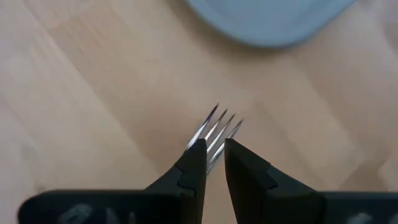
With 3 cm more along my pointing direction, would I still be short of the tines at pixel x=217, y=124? yes
